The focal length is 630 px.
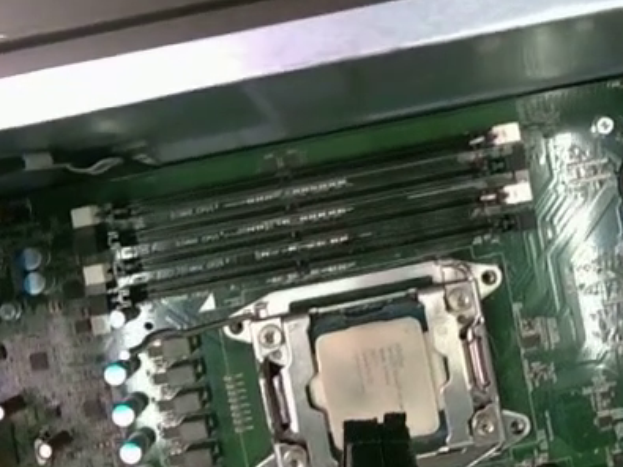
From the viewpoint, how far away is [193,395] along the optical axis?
22.9 cm

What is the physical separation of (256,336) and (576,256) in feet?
0.394

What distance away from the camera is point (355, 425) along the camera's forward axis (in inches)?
6.15

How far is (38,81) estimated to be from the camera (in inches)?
3.23

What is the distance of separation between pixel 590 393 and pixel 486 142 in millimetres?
101

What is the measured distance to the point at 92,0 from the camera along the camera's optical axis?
0.262ft

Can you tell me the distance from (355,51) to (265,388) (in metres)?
0.168

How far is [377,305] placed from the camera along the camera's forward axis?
22.7cm

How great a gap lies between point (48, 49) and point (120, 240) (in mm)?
153

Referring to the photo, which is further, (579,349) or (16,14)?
(579,349)

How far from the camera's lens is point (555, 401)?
0.228 m

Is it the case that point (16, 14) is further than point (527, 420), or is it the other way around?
point (527, 420)

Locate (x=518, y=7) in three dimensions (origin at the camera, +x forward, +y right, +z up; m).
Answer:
(0.078, 0.027, 0.029)

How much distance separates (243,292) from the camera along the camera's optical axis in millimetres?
232

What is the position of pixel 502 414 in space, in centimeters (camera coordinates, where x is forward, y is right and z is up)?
(22.8, 7.0, -6.6)

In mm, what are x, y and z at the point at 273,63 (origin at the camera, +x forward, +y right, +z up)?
(81, -5, 22)

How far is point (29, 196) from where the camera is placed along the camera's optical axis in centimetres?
23.5

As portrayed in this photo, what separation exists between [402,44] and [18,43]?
0.050 m

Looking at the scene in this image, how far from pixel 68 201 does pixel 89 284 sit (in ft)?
0.108

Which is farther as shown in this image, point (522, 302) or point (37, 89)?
point (522, 302)

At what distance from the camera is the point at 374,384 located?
8.78 inches
